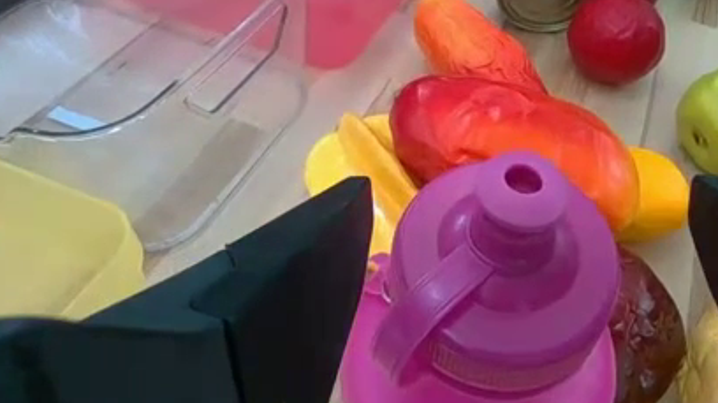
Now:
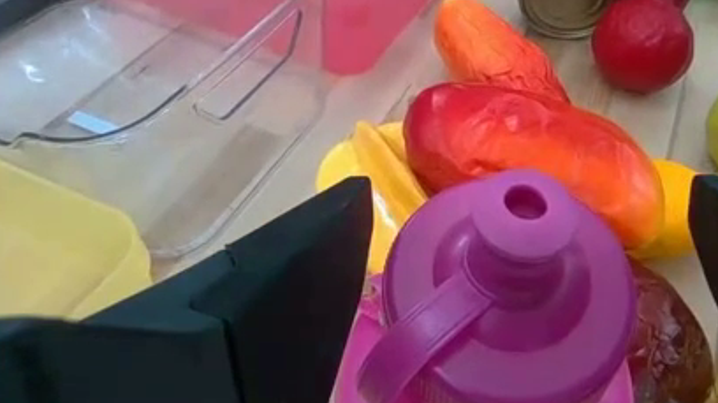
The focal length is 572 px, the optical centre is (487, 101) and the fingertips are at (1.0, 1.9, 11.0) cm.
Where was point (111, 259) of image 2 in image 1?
[103, 253]
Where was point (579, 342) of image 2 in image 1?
[571, 304]
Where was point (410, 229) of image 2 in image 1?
[415, 209]
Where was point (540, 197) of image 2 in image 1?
[536, 174]
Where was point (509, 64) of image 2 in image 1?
[489, 57]
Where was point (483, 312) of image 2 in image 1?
[485, 279]
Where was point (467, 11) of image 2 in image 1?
[447, 6]
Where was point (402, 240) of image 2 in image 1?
[407, 218]
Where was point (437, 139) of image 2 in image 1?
[423, 130]
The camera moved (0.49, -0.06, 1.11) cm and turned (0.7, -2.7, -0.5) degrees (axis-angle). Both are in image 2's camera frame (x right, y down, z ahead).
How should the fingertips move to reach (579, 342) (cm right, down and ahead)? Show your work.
Same point in image 1: (571, 304)
Lens distortion: small
Without the rotation = (571, 304) rotated by (-0.7, 2.7, 0.5) degrees = (597, 314)
Parallax in y = 314 − 342 = -28 px
Pixels from centre = 314 − 101 = 213 px
Depth = (focal length × move down − pixels from centre × move ahead) / parallax = (572 × (-0.06) − 213 × 1.11) / (-28) = (-34.32 − 236.43) / (-28) = -270.75 / (-28) = 9.7 cm
Right of the camera = (x − centre x) × depth / focal length = (579 − 487) × 9.7 / 572 = 1.6 cm
Down from the camera = (y − centre y) × depth / focal length = (342 − 101) × 9.7 / 572 = 4.1 cm
Offset = (right, down, depth) − fingertips = (1.6, 4.1, 9.7) − (1.0, 1.9, 11.0) = (0.6, 2.2, -1.3) cm
Would the fingertips close on that exact spot? maybe
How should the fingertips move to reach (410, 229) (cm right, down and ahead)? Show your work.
Same point in image 1: (415, 209)
Lens distortion: small
Without the rotation = (415, 209) rotated by (-0.7, 2.7, 0.5) degrees = (441, 215)
Parallax in x = 441 − 410 = 31 px
Pixels from centre = 441 − 487 = -46 px
Depth = (focal length × move right − pixels from centre × move ahead) / parallax = (572 × 0.49 − (-46) × 1.11) / 31 = (280.28 − (-51.06)) / 31 = 331.34 / 31 = 10.7 cm
Right of the camera = (x − centre x) × depth / focal length = (410 − 487) × 10.7 / 572 = -1.4 cm
Down from the camera = (y − centre y) × depth / focal length = (229 − 101) × 10.7 / 572 = 2.4 cm
Offset = (right, down, depth) − fingertips = (-1.4, 2.4, 10.7) − (1.0, 1.9, 11.0) = (-2.4, 0.5, -0.3) cm
Would the fingertips close on that exact spot? maybe
